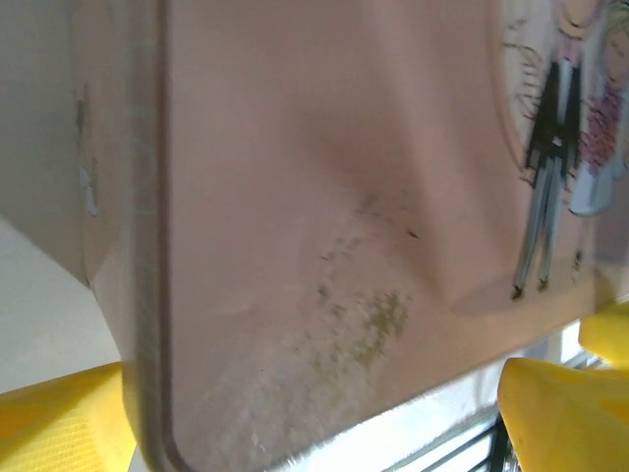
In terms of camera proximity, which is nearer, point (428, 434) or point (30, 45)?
point (30, 45)

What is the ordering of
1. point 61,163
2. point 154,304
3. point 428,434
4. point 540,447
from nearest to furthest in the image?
point 154,304 < point 540,447 < point 61,163 < point 428,434

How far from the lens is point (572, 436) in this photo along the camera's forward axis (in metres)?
0.068

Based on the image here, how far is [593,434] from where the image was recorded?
0.207ft

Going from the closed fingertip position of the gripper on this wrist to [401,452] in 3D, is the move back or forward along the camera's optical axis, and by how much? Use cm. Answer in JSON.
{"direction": "forward", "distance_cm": 14.9}

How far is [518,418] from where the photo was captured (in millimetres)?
85

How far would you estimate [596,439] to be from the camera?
6.3cm

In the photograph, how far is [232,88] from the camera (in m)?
0.056

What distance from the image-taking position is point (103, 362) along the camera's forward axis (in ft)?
0.414

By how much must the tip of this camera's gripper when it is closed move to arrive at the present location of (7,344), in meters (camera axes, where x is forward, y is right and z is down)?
(0.016, -0.090, -0.004)

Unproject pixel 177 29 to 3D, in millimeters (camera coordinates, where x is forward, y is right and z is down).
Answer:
(50, -18, -27)

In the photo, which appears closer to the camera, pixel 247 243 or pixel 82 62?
pixel 247 243

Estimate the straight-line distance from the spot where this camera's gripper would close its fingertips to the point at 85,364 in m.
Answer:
0.081

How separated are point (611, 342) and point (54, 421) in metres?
0.192

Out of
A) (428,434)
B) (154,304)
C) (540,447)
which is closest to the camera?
(154,304)

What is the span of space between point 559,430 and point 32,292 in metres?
0.135

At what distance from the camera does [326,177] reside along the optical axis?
6.7 centimetres

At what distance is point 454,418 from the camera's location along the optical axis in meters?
0.276

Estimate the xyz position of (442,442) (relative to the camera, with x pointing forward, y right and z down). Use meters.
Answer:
(0.273, 0.091, 0.147)

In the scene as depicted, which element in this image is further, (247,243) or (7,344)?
(7,344)

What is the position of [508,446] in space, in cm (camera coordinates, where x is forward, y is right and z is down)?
(33.7, 17.0, 18.6)

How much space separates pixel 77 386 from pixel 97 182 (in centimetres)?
4.3

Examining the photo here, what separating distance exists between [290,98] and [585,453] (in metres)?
0.077

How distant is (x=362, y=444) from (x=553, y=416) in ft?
0.551

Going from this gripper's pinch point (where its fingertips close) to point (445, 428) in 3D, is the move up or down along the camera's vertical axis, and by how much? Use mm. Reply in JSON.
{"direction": "down", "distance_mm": 102}

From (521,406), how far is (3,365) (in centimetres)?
13.7

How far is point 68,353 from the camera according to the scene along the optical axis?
0.119 m
